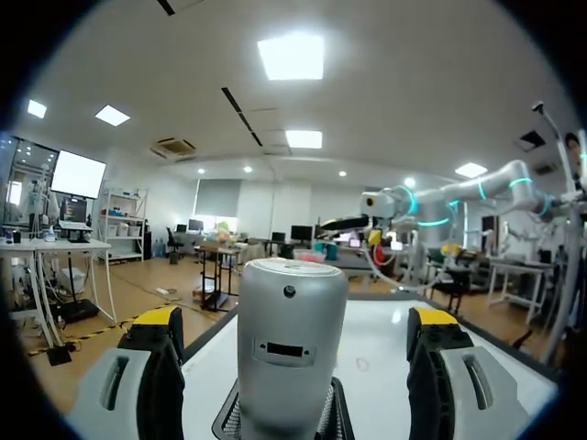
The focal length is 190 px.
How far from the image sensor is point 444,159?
9.461 ft

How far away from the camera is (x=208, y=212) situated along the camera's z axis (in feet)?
17.528

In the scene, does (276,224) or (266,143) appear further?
(276,224)

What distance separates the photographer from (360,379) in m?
0.216

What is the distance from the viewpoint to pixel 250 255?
3779 mm

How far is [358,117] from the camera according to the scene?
7.710ft

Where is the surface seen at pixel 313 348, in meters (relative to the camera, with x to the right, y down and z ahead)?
(0.006, 0.047, 0.065)

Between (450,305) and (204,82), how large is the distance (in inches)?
155.56

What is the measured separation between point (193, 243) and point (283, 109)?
14.914 feet

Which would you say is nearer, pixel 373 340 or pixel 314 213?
pixel 373 340

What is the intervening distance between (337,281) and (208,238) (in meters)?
2.251

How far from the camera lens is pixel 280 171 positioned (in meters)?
4.747

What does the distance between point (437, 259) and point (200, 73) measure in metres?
3.681

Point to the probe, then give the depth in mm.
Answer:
(292, 348), 62 mm

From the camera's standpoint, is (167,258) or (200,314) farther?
(167,258)

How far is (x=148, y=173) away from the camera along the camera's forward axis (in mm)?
3801

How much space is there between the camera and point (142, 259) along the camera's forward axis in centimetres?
346.2

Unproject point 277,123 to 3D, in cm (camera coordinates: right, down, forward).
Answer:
(-31.8, -160.2, 269.8)
